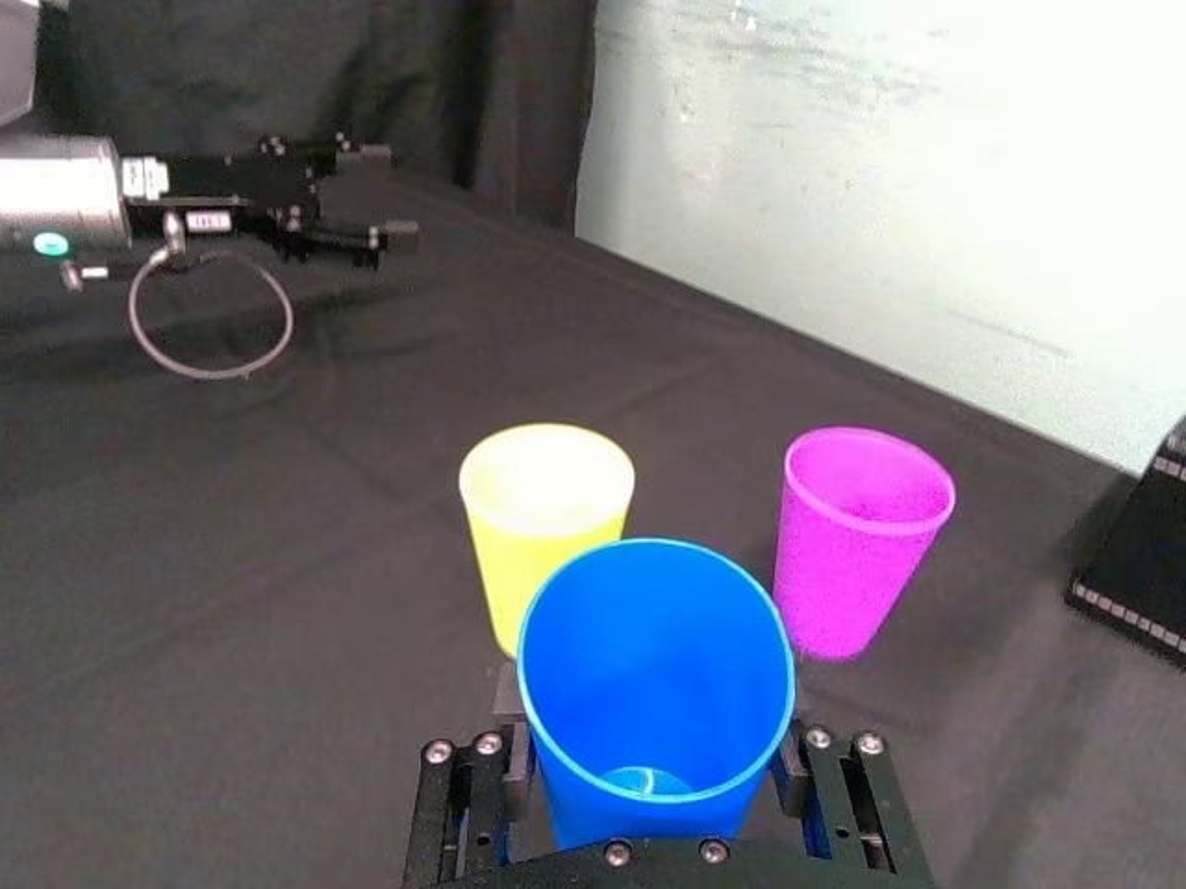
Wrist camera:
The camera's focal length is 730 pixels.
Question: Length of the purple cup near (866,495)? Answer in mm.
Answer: ~94 mm

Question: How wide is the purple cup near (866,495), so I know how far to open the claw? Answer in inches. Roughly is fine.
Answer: ~2 in

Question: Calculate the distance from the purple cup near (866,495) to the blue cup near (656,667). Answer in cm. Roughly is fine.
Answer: ~16 cm

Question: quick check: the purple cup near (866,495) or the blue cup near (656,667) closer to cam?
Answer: the blue cup

